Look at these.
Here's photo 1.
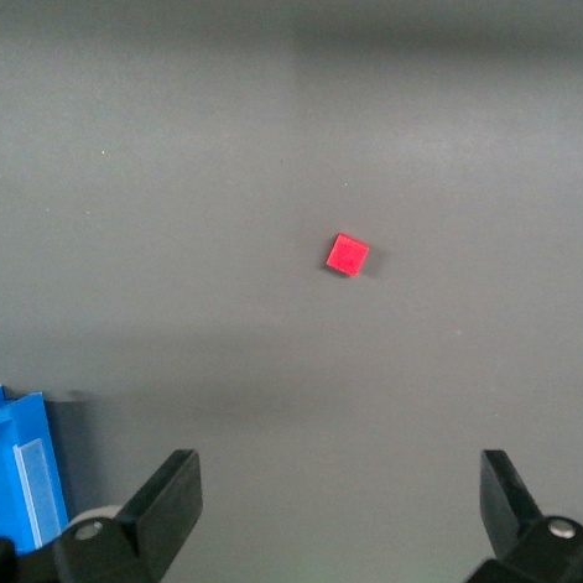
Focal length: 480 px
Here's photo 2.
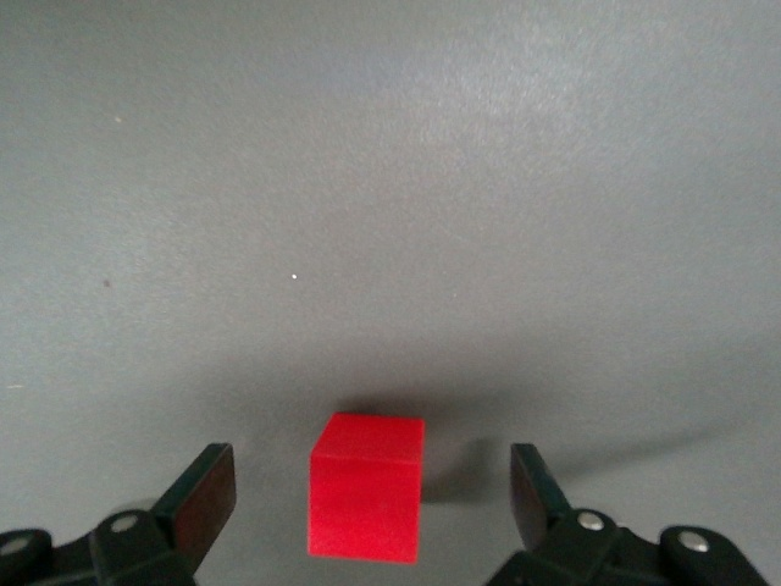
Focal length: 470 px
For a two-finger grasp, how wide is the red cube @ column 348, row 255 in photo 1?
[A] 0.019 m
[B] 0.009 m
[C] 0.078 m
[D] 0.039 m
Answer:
[D]
